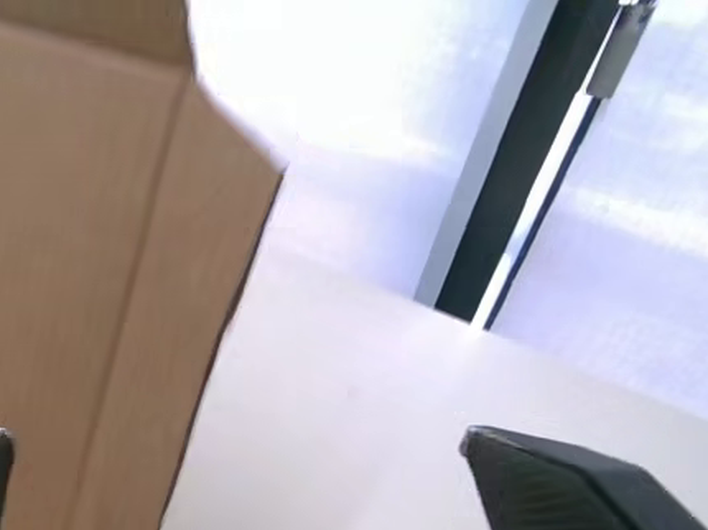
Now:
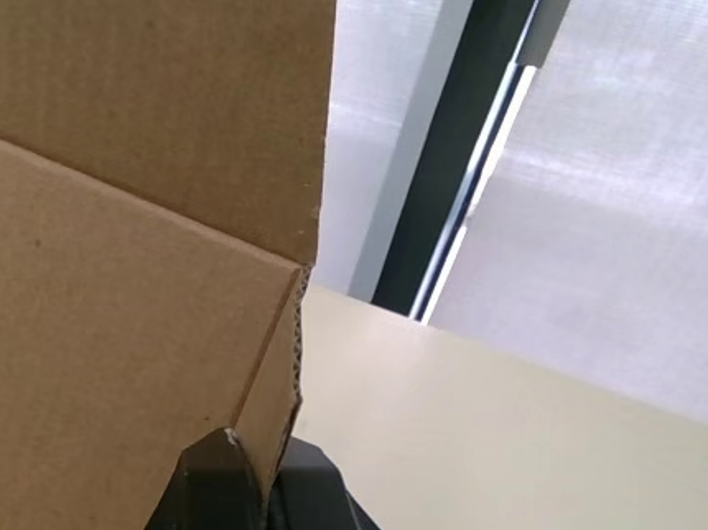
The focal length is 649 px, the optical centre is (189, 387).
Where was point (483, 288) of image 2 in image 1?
[540, 319]
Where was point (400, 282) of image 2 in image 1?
[457, 307]
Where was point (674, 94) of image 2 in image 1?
out of view
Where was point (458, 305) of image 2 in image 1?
[515, 334]
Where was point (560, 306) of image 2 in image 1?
[619, 341]
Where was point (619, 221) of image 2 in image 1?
[683, 258]
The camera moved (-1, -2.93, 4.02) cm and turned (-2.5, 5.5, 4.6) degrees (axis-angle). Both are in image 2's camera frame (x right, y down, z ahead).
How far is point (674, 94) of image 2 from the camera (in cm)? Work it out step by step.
Match in image 1: out of view, so can't triangulate
Depth ~ 56.9 cm
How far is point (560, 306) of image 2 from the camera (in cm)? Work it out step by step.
Match in image 1: (619, 341)
Lens distortion: too large to triangulate
Depth ~ 71.1 cm
